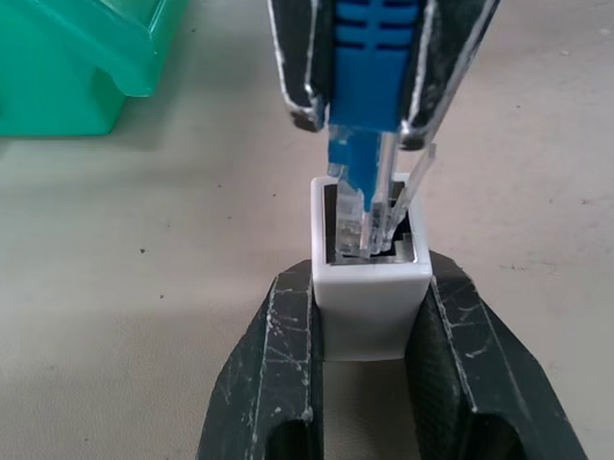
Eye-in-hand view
whats closer to the camera the white coupler at (369, 292) or the spot at (102, 24)
That would be the white coupler at (369, 292).
Need the farther of the spot at (35, 97) and the spot at (484, 381) from the camera.
Looks like the spot at (35, 97).
The spot at (443, 73) — depth? No need to be exact.
The camera is 2 in from the spot at (443, 73).
distance camera the spot at (326, 353)
No need to be exact.
About 3 in from the camera.
